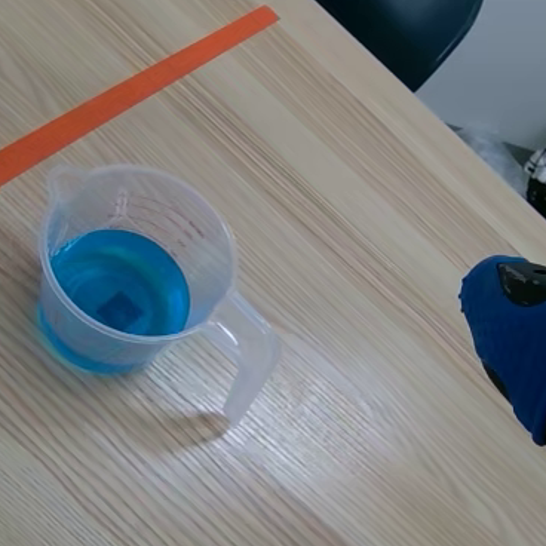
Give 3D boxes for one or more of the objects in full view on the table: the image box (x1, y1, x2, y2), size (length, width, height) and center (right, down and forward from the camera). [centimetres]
clear plastic measuring cup: [40, 165, 279, 426]; [13.5, 9.1, 8.6]; [-6.3, 1.4, 31.5] cm

